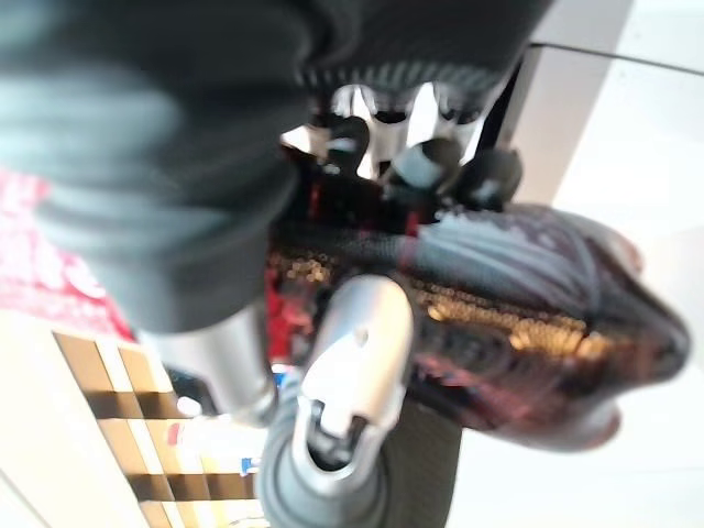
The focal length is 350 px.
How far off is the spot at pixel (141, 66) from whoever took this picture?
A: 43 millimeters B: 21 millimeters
A
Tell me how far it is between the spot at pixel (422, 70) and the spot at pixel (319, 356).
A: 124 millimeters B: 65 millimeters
B
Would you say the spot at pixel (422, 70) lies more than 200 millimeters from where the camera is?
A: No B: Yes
A
